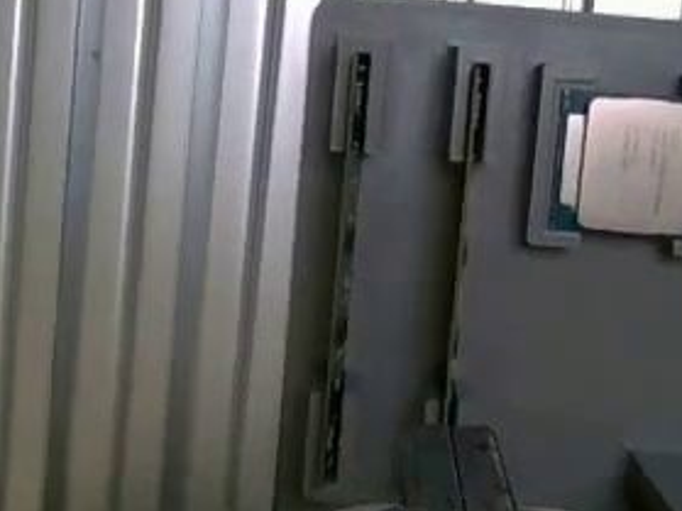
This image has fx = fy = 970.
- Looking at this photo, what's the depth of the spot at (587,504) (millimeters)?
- 332 mm
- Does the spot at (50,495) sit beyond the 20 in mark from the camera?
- Nope
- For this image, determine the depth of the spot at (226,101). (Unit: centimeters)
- 31.6 cm
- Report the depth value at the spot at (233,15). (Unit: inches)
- 12.3 in
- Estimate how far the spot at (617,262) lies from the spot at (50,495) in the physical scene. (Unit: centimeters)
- 20.8 cm
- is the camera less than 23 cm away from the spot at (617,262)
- Nope
